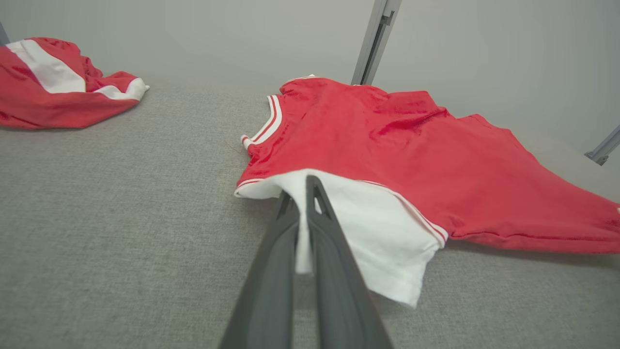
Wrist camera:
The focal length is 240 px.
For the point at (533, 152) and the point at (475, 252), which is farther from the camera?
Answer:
The point at (533, 152)
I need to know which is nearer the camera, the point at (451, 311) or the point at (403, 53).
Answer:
The point at (451, 311)
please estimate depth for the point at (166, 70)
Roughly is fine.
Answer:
About 67 cm
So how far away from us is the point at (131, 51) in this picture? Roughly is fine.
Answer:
About 63 cm
